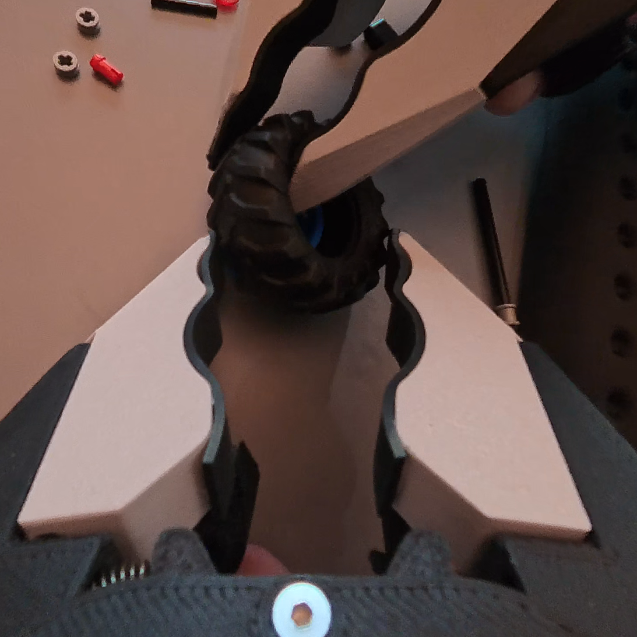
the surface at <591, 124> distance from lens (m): 0.19
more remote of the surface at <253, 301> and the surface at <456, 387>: surface at <253, 301>
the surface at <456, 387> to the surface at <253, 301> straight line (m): 0.08
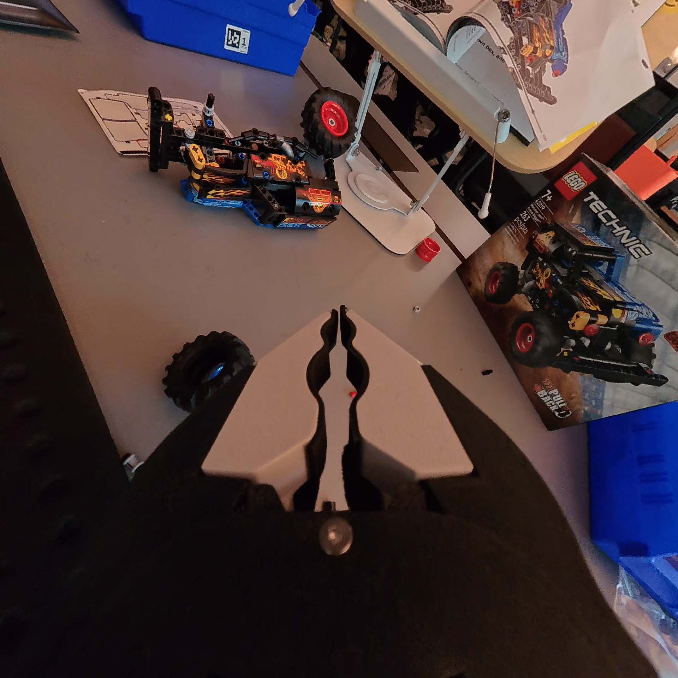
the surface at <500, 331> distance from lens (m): 0.40
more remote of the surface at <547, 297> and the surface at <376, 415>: surface at <547, 297>
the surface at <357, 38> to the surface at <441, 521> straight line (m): 3.13
